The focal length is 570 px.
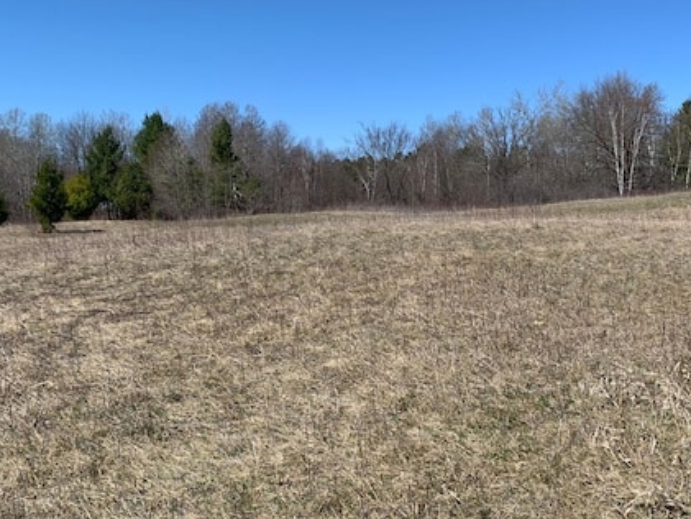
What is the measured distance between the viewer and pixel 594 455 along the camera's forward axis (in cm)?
314

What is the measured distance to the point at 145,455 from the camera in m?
3.88

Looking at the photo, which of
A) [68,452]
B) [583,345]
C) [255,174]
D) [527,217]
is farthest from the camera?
[255,174]

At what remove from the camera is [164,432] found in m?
4.20

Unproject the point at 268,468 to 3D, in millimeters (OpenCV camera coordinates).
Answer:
(-458, 1278, 3544)

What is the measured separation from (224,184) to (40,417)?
32292 mm

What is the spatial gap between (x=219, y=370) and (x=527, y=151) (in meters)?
42.6

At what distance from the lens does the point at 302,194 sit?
43195mm

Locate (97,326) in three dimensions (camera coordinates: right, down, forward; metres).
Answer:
(-2.76, 0.75, 6.78)

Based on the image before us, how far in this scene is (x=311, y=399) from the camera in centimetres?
446

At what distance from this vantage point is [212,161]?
3706 cm

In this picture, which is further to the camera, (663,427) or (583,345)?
(583,345)

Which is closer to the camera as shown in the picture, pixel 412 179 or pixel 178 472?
pixel 178 472

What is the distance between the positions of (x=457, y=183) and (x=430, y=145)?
4401mm

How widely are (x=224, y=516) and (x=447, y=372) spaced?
2.12 meters

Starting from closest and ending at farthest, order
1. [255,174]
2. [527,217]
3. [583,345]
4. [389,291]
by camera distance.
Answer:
1. [583,345]
2. [389,291]
3. [527,217]
4. [255,174]

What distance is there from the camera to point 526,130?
44.0 m

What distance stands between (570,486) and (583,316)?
3.06 metres

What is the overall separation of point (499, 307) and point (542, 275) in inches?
63.6

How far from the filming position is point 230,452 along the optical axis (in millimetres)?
3813

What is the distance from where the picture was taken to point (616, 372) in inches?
161

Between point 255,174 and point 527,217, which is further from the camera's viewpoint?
point 255,174

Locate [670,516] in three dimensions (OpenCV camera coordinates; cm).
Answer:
(155, 123, 256)
